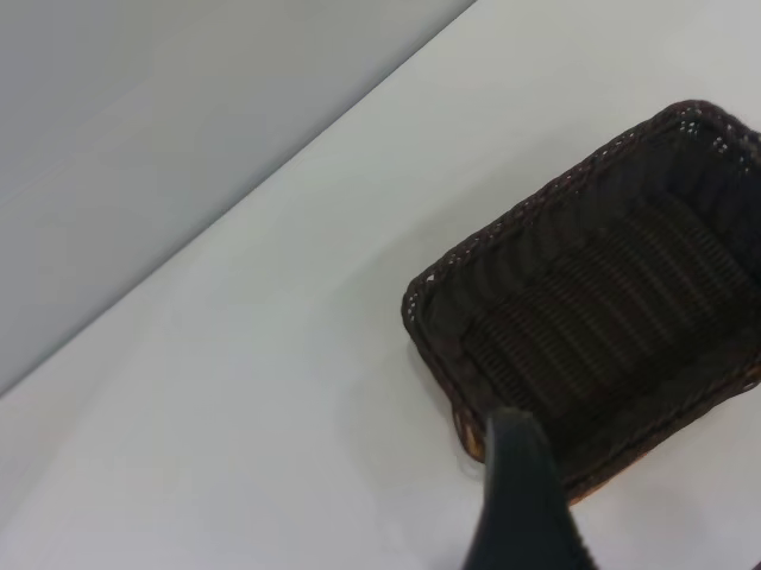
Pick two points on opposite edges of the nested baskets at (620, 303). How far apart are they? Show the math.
Physical span ≈ 20.3 cm
Edge pixels: (544, 186), (695, 418)
Span in the image = sqrt((695 - 544)^2 + (418 - 186)^2) = 277 px
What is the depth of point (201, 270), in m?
0.75
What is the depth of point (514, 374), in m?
0.60
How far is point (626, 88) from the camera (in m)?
0.75
